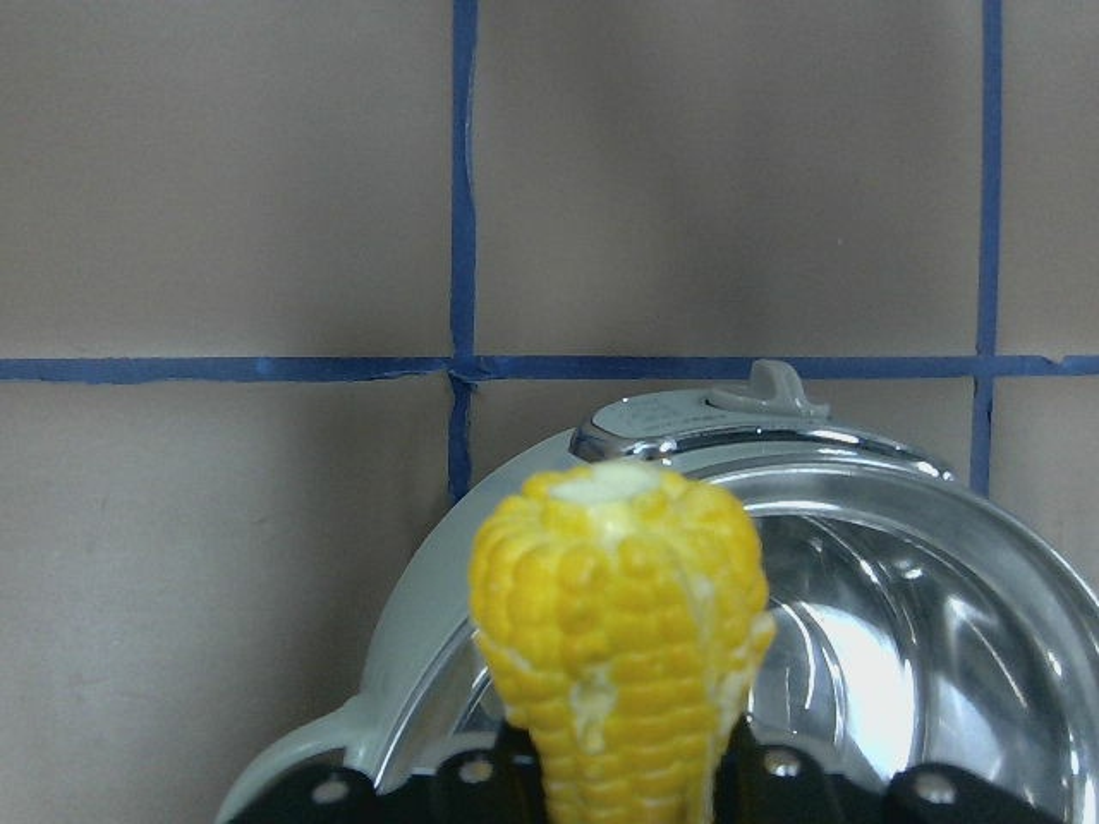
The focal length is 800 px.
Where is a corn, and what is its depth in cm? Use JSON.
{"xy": [620, 617], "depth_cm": 11.0}
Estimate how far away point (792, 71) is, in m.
0.343
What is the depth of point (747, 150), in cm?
34.3
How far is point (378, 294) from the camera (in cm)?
32.2
